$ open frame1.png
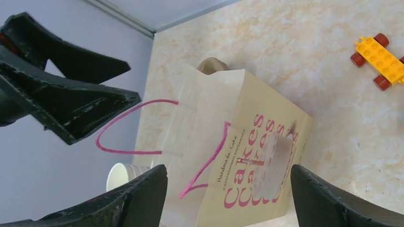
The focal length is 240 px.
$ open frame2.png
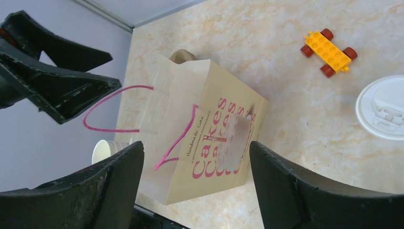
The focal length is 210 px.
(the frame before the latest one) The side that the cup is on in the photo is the left.
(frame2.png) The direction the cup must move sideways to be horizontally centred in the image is right.
